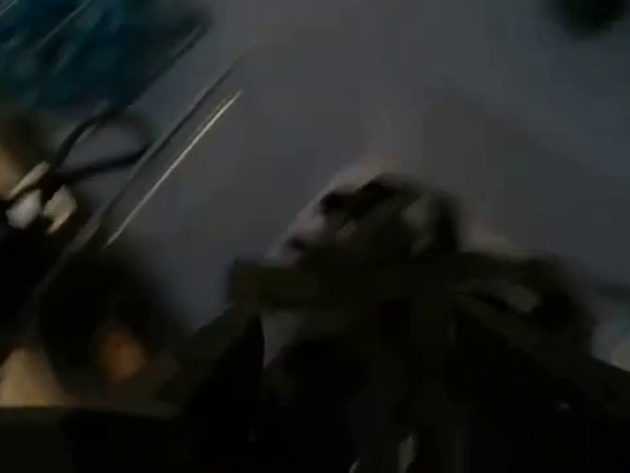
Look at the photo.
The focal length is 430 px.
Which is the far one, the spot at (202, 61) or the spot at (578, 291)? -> The spot at (202, 61).
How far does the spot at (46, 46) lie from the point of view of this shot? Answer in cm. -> 27.5 cm.
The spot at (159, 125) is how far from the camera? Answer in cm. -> 28.5 cm.
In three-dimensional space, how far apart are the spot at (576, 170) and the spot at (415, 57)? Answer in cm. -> 10.9 cm.
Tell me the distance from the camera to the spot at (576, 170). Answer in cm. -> 21.0 cm.
